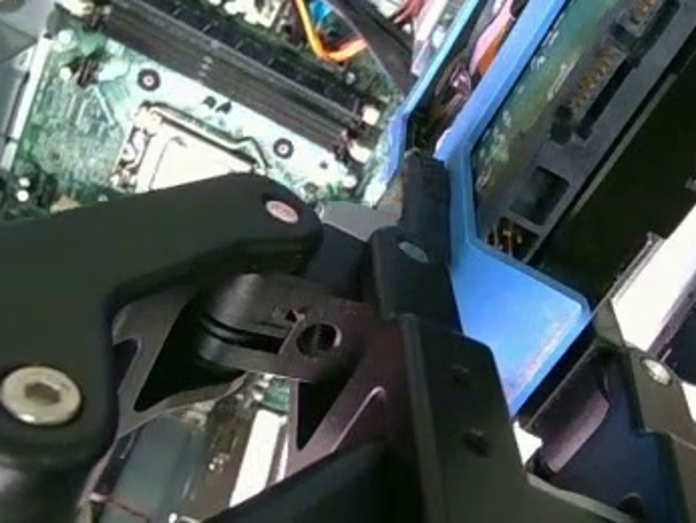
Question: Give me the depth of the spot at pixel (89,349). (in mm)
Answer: Maybe 79 mm.

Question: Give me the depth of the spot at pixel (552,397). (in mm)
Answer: Maybe 133 mm.

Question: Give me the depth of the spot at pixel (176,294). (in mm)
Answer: Maybe 97 mm.

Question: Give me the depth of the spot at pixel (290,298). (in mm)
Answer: Maybe 115 mm.

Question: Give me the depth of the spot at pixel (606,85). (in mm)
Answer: Maybe 128 mm.

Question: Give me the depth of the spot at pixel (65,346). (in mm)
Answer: Maybe 77 mm.

